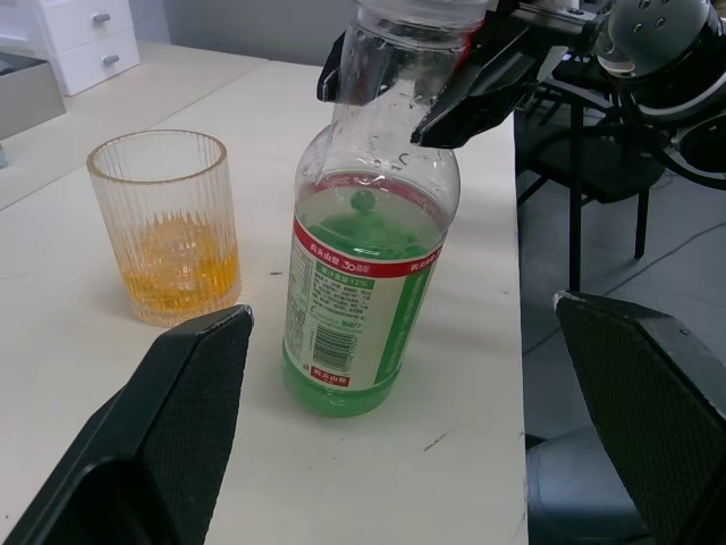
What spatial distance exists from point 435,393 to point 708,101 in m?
0.230

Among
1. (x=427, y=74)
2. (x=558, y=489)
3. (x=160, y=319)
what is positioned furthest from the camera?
(x=558, y=489)

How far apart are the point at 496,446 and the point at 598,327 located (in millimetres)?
153

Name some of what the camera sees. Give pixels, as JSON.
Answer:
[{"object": "clear ribbed tumbler", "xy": [166, 227]}]

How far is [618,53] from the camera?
263 mm

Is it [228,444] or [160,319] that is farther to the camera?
[160,319]

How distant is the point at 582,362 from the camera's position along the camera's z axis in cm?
8.9

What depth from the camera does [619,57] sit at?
26.5cm

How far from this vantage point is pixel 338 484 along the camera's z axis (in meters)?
0.195

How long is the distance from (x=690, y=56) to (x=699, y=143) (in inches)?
2.22

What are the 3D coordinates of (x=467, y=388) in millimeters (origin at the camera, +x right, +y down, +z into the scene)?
(58, 64, 241)

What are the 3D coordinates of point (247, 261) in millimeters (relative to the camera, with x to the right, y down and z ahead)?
(-79, -6, 314)

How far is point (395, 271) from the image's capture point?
167 mm

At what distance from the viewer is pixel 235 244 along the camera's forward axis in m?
0.269

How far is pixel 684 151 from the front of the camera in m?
0.285

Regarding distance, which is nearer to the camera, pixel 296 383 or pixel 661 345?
pixel 661 345

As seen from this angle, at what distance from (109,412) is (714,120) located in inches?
13.16

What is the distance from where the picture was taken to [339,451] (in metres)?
0.207
